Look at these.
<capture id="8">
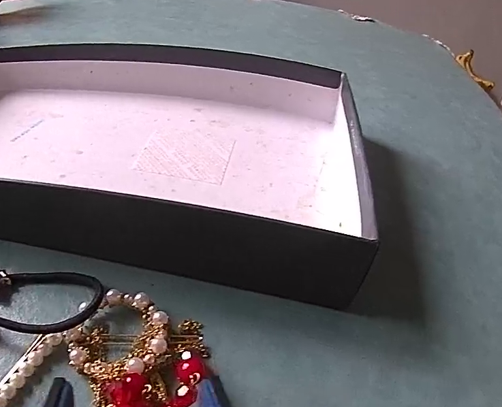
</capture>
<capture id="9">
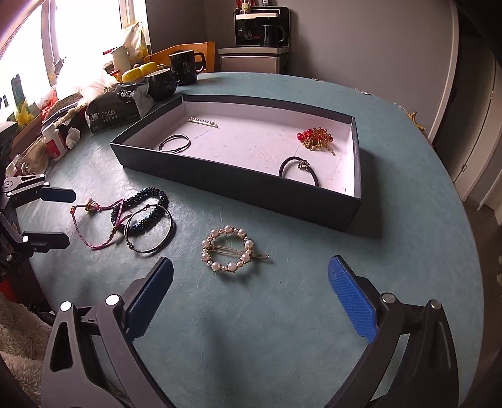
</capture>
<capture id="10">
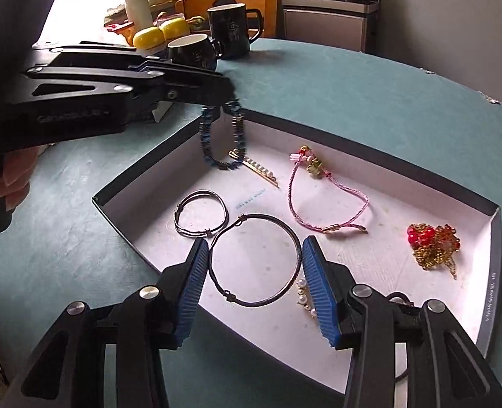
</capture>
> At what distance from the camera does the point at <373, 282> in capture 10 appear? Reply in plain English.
About 157 millimetres from the camera.
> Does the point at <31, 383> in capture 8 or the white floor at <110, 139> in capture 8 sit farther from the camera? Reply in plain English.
The farther one is the white floor at <110, 139> in capture 8.
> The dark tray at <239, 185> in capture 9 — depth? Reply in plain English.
Approximately 163 millimetres.
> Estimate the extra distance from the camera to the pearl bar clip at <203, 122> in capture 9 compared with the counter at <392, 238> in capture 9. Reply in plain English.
The pearl bar clip at <203, 122> in capture 9 sits 142 millimetres further back.
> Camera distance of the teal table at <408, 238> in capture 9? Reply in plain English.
The camera is 141 millimetres from the teal table at <408, 238> in capture 9.
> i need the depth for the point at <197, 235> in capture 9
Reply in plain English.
About 158 millimetres.
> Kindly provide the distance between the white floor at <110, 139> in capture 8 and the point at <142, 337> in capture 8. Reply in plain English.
145 millimetres
